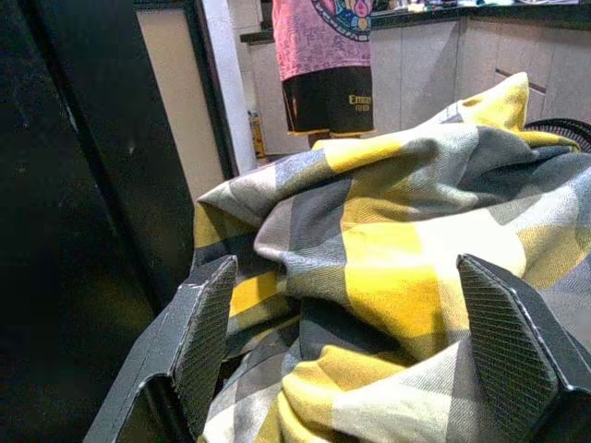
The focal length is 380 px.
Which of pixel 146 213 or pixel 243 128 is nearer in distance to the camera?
pixel 146 213

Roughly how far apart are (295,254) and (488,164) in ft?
0.315

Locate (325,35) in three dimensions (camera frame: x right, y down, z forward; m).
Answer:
(0.079, -0.540, 1.098)

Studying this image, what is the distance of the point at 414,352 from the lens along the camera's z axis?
0.434 feet

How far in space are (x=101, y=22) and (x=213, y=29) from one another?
0.831 meters

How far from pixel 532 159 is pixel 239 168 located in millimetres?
978

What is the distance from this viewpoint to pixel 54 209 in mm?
194

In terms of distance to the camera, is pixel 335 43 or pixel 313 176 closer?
pixel 313 176

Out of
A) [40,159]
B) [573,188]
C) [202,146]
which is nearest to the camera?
[573,188]

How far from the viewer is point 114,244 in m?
0.241

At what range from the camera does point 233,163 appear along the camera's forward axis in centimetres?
107.1

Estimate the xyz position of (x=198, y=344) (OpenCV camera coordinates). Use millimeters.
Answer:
(-22, 26, 82)

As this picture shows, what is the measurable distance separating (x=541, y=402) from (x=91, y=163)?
240 millimetres

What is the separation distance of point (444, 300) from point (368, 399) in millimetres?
42

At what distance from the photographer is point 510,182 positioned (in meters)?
0.170

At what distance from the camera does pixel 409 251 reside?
0.155 metres

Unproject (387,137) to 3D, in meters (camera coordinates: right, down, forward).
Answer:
(0.041, -0.039, 0.177)

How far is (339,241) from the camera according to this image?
178 mm

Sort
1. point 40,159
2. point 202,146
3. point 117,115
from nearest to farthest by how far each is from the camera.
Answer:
point 40,159, point 117,115, point 202,146

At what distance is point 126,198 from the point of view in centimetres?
25.9

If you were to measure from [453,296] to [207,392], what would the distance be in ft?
0.276

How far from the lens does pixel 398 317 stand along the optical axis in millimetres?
133
